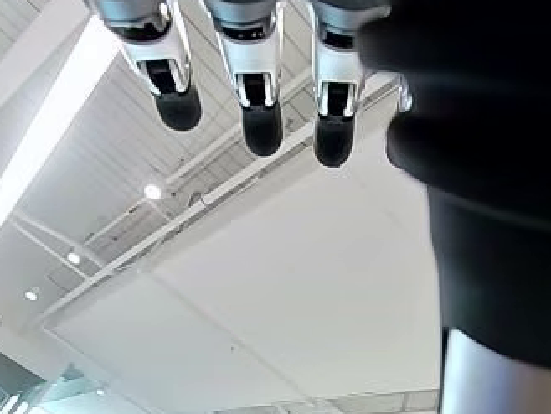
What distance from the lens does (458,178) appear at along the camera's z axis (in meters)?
0.06

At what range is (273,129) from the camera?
0.656ft

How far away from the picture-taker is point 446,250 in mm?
71

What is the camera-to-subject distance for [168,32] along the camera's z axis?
14.3 centimetres

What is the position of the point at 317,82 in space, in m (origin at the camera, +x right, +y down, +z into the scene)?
(0.014, -0.041, 0.181)

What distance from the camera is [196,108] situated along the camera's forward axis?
18.4cm

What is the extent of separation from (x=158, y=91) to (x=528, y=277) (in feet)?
0.44

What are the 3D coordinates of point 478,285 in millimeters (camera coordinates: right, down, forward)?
(27, 10, 68)

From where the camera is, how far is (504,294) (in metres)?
0.07

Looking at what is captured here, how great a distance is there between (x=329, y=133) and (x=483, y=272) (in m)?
0.14

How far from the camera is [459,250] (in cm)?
6.9

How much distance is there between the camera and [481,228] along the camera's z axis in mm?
66

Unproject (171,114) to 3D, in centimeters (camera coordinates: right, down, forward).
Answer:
(-3.4, -3.0, 18.2)

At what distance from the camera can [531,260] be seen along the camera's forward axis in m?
0.06
